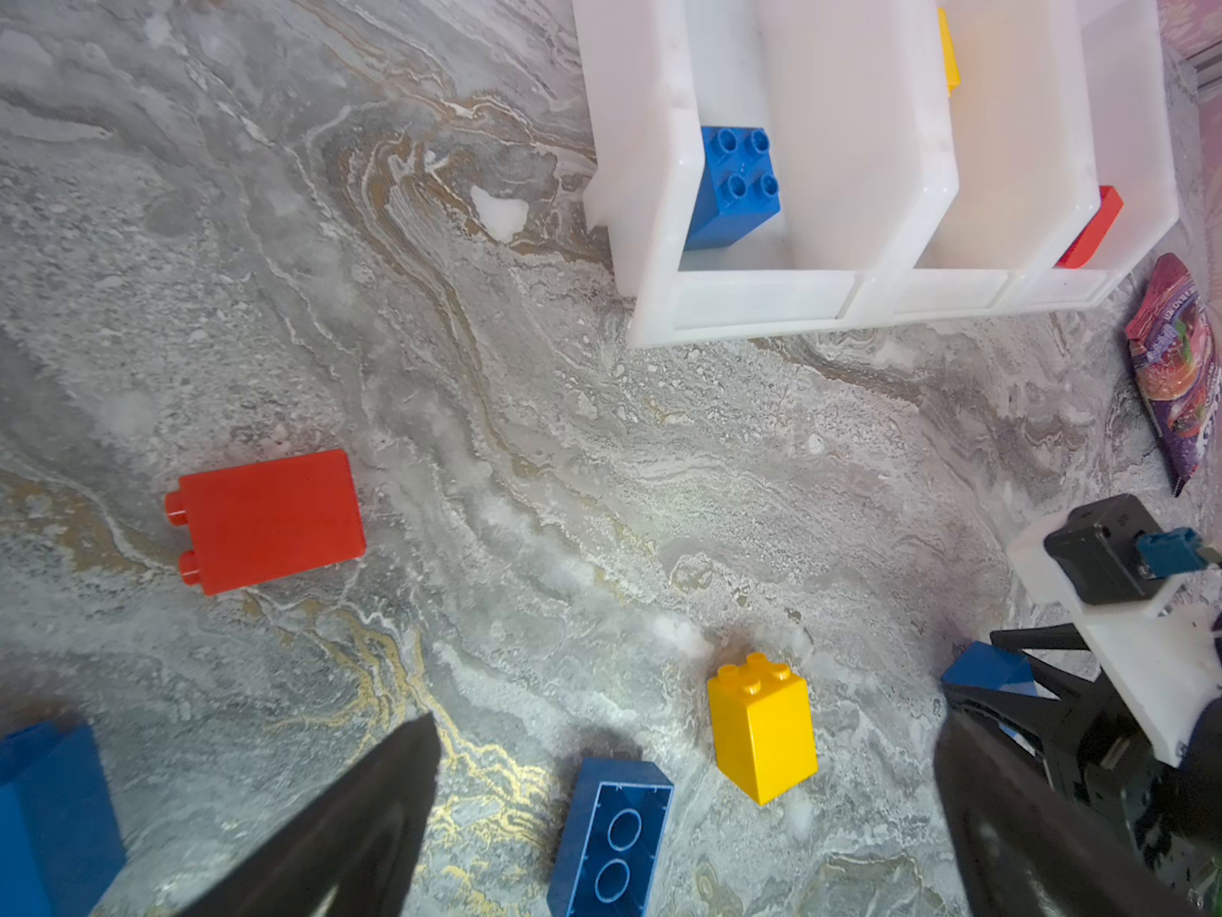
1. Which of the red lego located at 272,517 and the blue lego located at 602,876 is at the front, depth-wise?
The closer one is the red lego.
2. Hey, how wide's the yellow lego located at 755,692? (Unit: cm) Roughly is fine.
I'd estimate 4 cm.
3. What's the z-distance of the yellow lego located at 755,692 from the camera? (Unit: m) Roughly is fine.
It's roughly 0.21 m from the lens.
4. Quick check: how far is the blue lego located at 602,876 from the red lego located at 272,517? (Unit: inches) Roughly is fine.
The distance is about 6 in.
